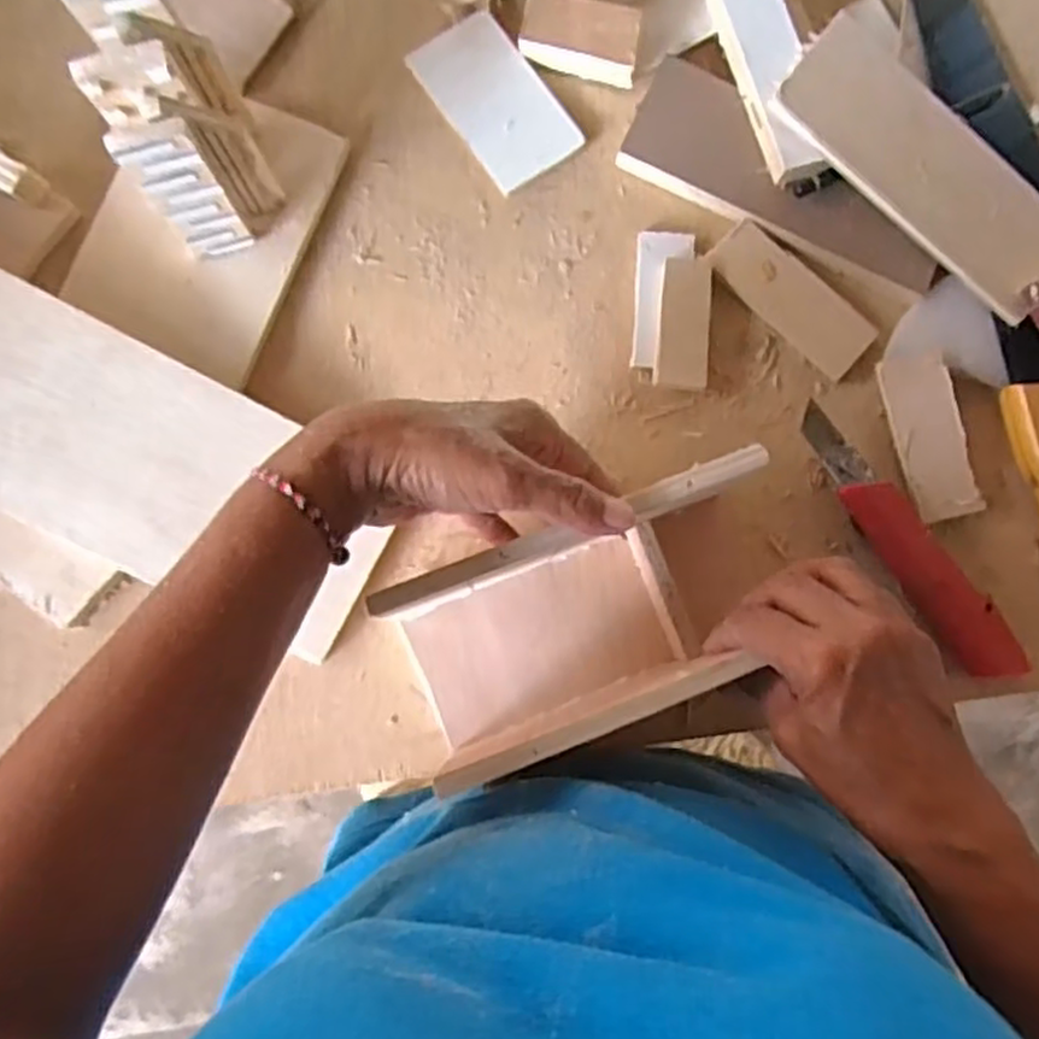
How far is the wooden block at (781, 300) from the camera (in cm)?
44.1
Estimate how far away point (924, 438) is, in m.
0.427
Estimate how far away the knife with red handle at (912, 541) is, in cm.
42.4
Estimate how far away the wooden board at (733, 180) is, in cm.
43.7
